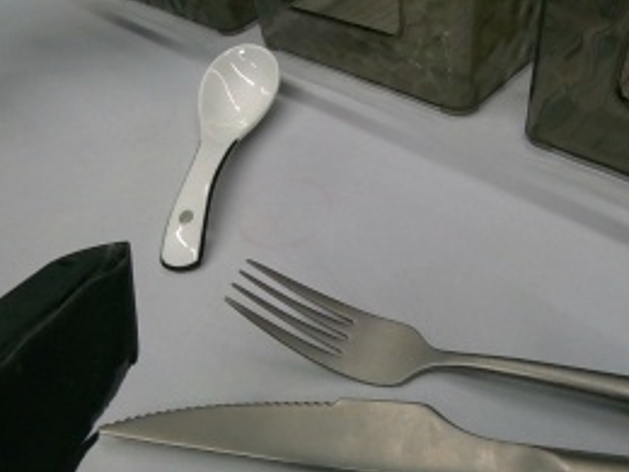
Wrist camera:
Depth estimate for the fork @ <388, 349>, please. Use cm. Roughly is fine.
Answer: approximately 16 cm
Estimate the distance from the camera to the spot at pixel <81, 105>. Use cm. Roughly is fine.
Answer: approximately 31 cm
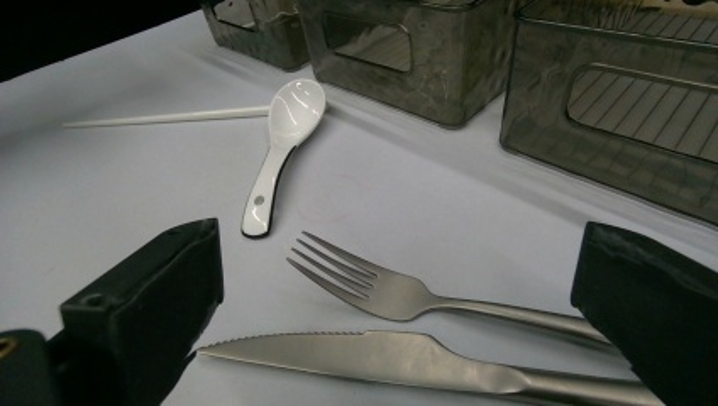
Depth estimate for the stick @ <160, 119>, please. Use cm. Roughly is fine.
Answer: approximately 32 cm
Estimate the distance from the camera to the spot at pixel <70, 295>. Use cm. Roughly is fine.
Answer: approximately 19 cm
